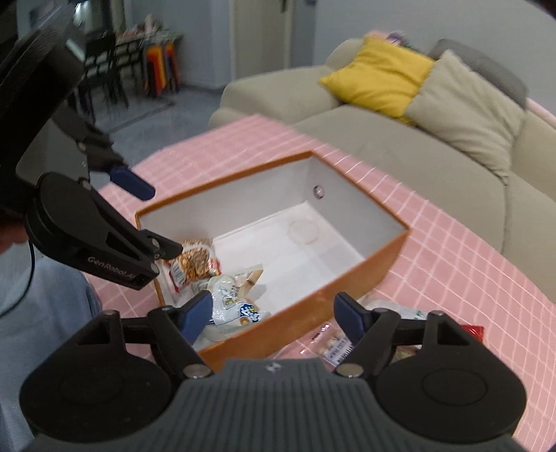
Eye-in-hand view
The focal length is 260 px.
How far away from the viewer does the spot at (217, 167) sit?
About 0.590 meters
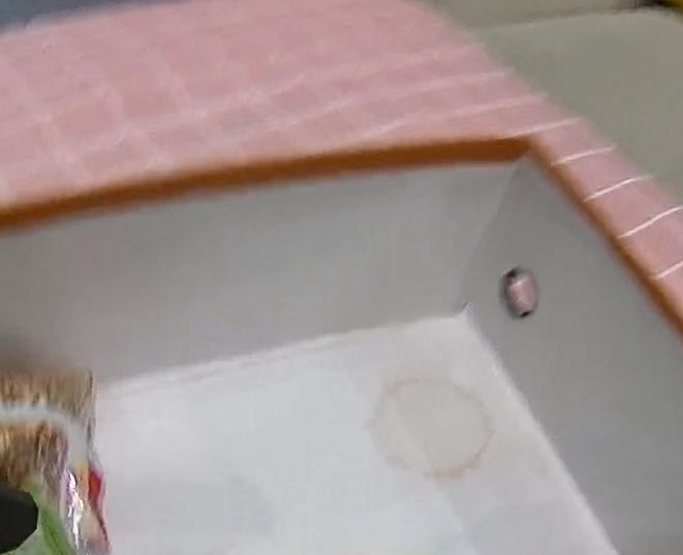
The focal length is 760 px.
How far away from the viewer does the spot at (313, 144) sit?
About 0.505 meters
